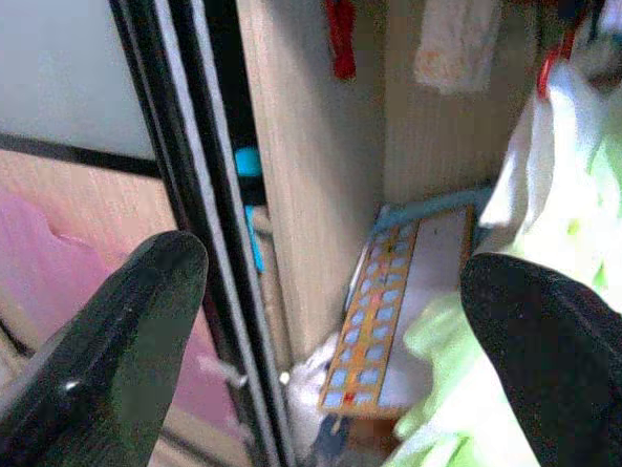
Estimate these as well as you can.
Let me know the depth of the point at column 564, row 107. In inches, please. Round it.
The camera is 12 in from the point at column 564, row 107.
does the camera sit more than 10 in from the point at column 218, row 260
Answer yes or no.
Yes.
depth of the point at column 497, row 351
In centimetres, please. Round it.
Approximately 9 cm.
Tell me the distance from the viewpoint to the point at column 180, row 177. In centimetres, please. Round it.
Around 42 cm.
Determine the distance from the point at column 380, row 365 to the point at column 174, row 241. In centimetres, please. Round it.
Approximately 59 cm.
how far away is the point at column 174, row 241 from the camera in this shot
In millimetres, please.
It's roughly 92 mm from the lens.
